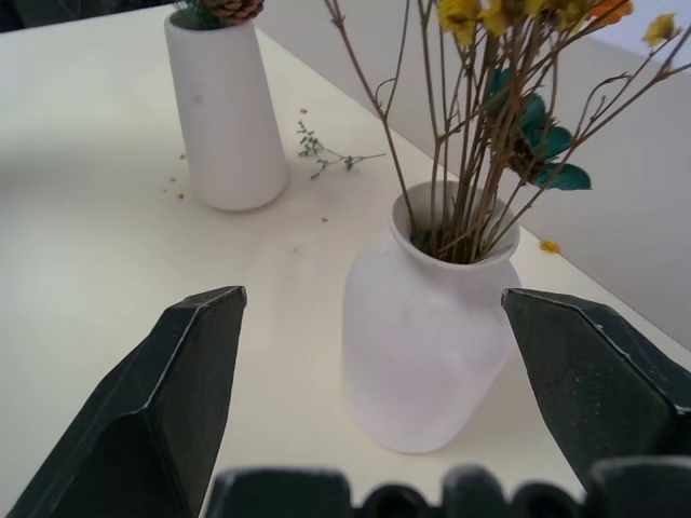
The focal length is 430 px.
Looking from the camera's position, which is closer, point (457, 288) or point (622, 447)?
point (622, 447)

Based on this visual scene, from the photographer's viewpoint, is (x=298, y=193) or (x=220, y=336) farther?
(x=298, y=193)

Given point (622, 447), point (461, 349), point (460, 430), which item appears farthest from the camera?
point (460, 430)

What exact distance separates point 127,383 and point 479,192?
0.475 feet

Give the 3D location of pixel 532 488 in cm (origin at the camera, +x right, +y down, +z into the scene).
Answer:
(2.3, 2.8, 5.0)

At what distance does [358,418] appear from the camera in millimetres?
250

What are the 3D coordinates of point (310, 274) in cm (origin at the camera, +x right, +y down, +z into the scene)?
(-2.4, 1.3, 34.5)

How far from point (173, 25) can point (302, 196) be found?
0.576ft

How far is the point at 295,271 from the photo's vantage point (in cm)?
34.6

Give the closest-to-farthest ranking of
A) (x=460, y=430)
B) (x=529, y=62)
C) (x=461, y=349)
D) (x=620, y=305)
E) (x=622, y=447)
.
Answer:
(x=622, y=447) < (x=529, y=62) < (x=461, y=349) < (x=460, y=430) < (x=620, y=305)

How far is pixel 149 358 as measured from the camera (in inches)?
2.52

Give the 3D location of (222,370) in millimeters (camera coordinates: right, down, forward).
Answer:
(-23, 22, 83)

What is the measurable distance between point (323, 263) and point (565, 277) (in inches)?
8.14

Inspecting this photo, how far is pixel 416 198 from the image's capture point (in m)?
0.18

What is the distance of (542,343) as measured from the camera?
8.6cm

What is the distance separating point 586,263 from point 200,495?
1.243ft

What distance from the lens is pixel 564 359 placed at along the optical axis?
7.9cm

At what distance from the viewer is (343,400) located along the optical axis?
0.872ft

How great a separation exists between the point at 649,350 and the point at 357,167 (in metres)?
0.39

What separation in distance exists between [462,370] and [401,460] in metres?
0.10

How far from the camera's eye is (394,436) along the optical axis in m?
0.23

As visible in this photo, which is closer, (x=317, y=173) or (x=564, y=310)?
(x=564, y=310)

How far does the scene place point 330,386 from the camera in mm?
277
